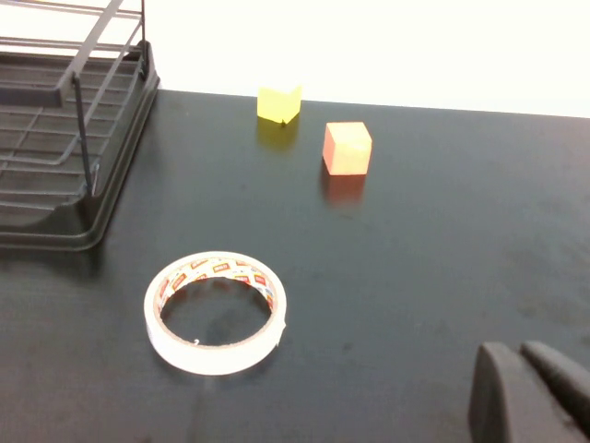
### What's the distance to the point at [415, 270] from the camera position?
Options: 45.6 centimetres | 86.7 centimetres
45.6 centimetres

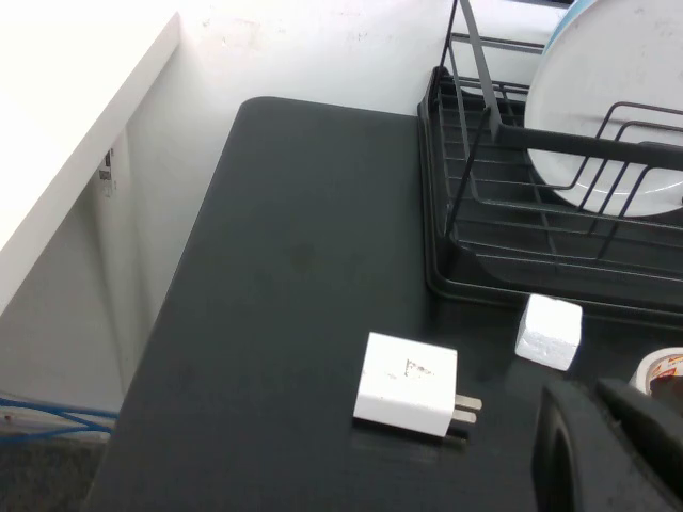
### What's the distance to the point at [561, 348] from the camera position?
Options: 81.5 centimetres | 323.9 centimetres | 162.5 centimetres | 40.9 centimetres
40.9 centimetres

